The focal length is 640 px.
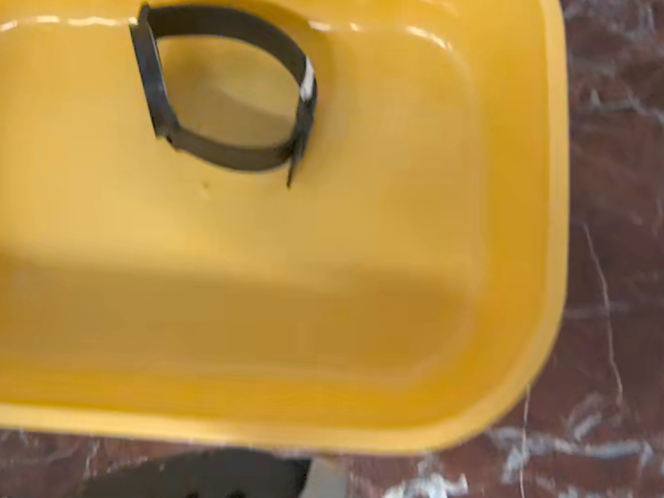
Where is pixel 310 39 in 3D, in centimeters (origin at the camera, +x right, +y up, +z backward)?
(-0.9, 8.0, -26.2)

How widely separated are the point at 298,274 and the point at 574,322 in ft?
0.350

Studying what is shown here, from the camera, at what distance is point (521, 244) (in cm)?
21.1

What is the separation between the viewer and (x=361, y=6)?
0.255 m

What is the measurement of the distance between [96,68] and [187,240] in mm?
79

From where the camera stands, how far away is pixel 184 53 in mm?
265

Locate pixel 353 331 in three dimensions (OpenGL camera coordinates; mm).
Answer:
(7, -29, -246)

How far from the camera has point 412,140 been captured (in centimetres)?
25.5

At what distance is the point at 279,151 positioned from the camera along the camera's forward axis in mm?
240

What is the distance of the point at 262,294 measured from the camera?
250mm

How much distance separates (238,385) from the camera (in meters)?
0.241

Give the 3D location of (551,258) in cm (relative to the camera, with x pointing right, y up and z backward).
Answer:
(6.3, -0.2, -18.6)

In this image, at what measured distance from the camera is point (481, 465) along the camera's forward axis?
0.242 metres

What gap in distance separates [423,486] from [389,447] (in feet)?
0.229

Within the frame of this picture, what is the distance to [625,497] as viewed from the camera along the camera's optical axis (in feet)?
0.783

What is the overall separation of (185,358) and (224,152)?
75 millimetres

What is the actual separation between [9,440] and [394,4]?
0.218m

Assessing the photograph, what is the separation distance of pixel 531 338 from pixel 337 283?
0.086m
